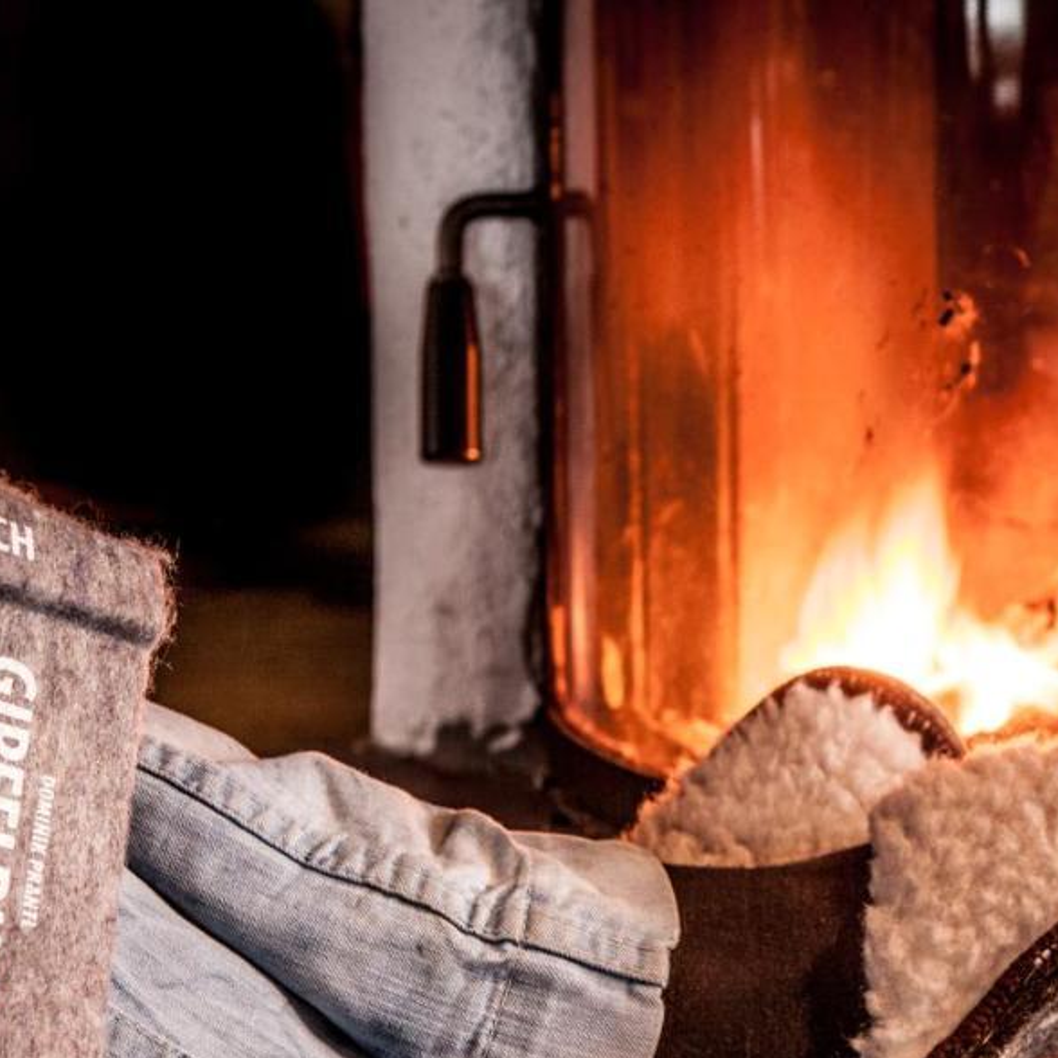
From where this photo was taken, how far away is the denim pant leg at (423, 927) (centimeters)? Leave out the unit.

85.4

What is the distance between the camera and the brown felt slipper at (983, 950) (centimeters)? Leave out the unit.

89.0

